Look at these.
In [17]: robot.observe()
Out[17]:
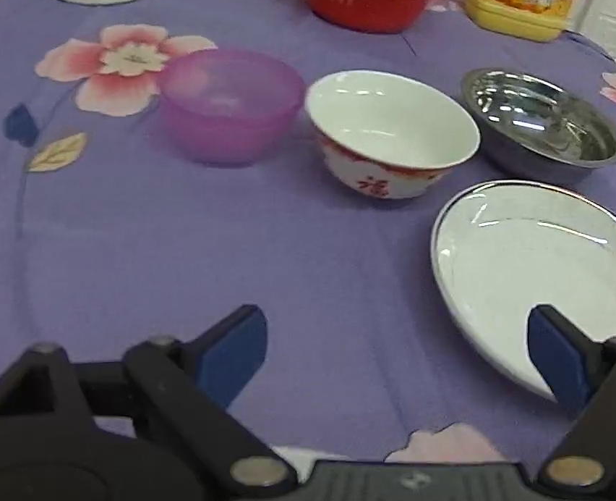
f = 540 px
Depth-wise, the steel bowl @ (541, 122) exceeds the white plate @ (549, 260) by 10cm.
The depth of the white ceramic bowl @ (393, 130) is 37cm.
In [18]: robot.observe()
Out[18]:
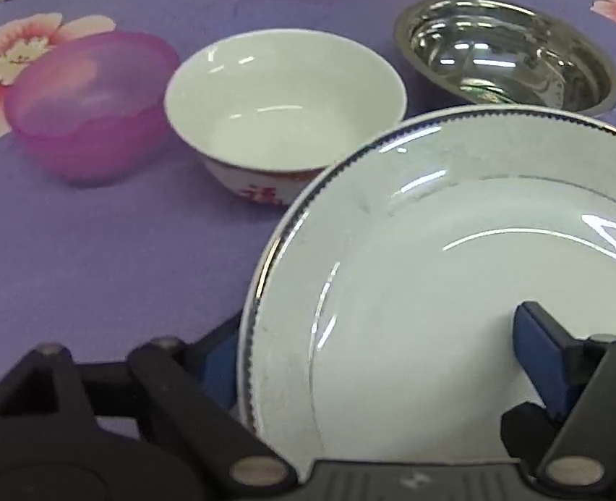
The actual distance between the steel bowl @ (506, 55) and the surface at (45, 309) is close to 31cm.
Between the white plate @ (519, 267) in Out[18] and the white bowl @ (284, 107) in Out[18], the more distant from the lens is the white bowl.
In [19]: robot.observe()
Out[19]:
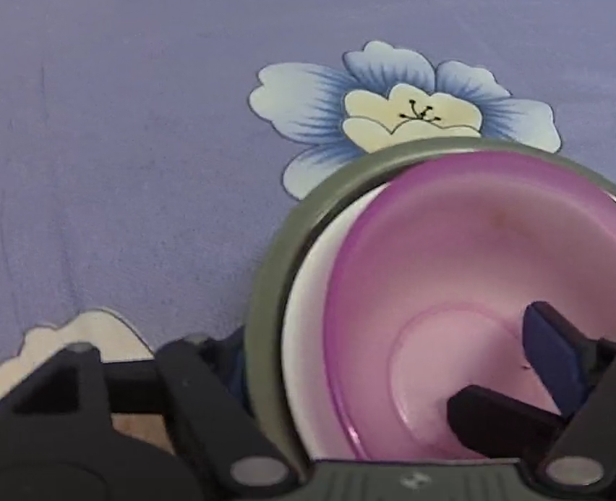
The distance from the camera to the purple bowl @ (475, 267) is 15cm.
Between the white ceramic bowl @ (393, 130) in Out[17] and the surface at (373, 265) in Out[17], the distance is 12cm.
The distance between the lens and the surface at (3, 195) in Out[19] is 19cm.
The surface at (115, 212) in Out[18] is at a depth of 26cm.
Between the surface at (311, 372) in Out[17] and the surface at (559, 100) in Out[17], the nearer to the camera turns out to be the surface at (311, 372) in Out[17].
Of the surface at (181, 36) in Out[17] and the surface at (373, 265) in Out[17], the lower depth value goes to the surface at (373, 265) in Out[17].
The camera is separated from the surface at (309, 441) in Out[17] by 22cm.
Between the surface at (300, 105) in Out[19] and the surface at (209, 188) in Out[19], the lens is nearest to the surface at (209, 188) in Out[19].
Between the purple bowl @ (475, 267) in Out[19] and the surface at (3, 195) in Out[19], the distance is 17cm.
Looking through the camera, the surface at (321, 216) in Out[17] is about 33cm away.
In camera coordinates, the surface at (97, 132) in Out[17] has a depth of 35cm.
